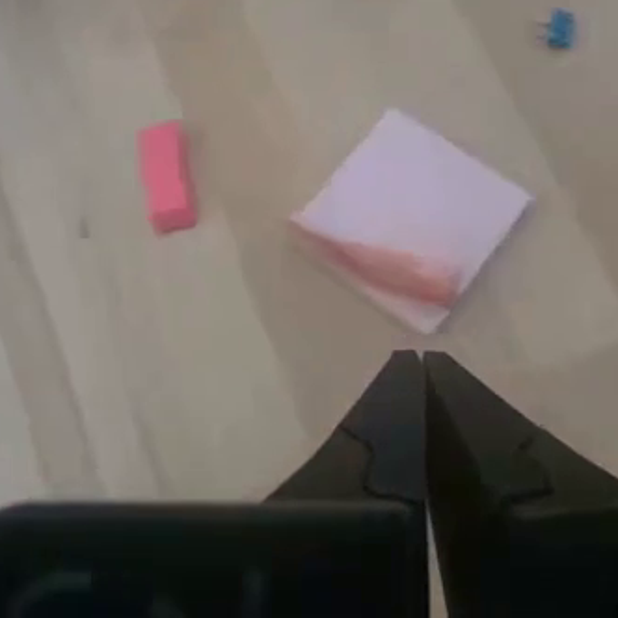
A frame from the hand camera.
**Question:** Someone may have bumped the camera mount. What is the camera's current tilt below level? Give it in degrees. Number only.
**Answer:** 76

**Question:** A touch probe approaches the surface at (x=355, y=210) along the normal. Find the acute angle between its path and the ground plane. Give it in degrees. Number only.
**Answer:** 76

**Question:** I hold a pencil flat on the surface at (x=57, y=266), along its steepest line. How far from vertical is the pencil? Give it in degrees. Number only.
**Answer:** 90

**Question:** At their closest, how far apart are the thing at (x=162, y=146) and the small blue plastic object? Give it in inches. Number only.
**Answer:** 6.8

